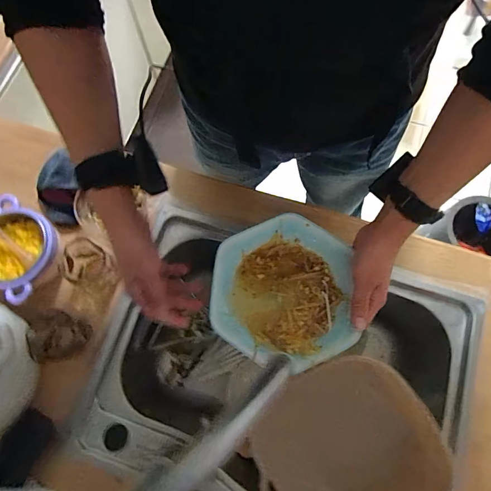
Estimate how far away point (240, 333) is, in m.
0.483
